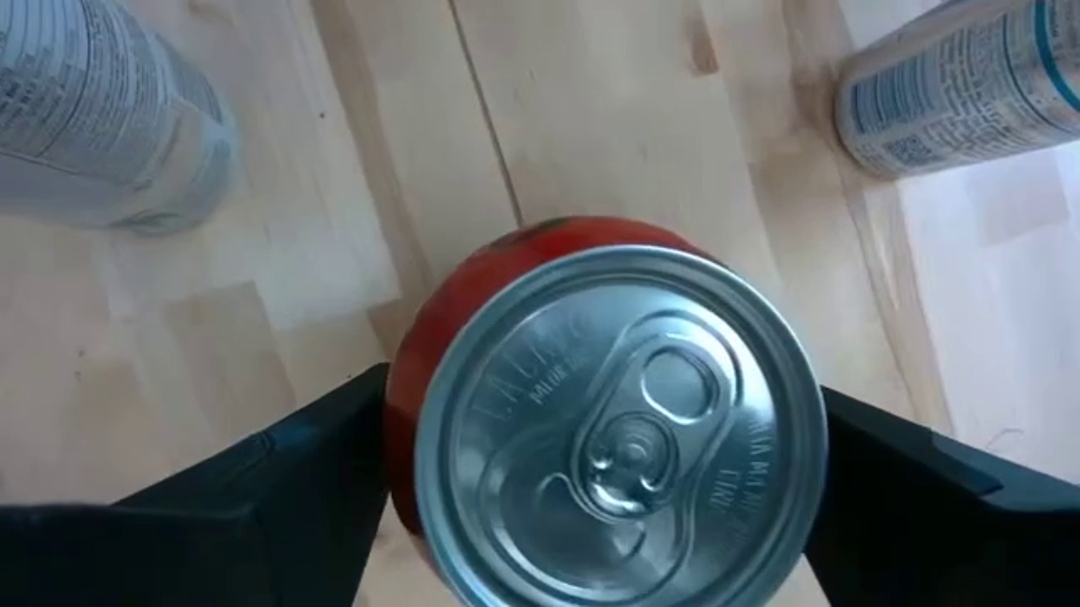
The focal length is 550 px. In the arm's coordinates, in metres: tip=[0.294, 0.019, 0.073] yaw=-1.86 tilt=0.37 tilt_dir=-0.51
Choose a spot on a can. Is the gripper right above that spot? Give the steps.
Can: pixel (610, 444)
Where the gripper would land: (590, 392)
Offset right in the image ≈ -0.003 m
Offset up in the image ≈ -0.002 m
Image right, in the arm's axes = (cos(yaw), sin(yaw)) = (cos(-1.86), sin(-1.86)) = (-0.285, -0.958)
Image up, in the arm's axes = (-sin(yaw), cos(yaw)) = (0.958, -0.285)
Move = offset right × image right + offset up × image up = -0.003 × (-0.285, -0.958) + (-0.002) × (0.958, -0.285) = (-0.001, 0.003) m
Target = tip + move = (0.294, 0.019) + (-0.001, 0.003) = (0.293, 0.022) m
Distance to move = √((-0.001)² + 0.003²) = 0.003 m
Lined up (within 0.02 m)? 0.003 < 0.02, so yes
